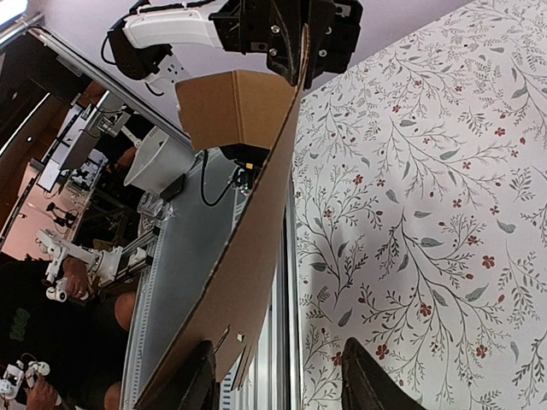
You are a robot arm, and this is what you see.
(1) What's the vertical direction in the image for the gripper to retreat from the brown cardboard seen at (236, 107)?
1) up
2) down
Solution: 2)
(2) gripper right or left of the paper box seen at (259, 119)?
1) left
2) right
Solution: 2)
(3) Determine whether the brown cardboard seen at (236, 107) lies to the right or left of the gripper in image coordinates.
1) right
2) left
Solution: 2)
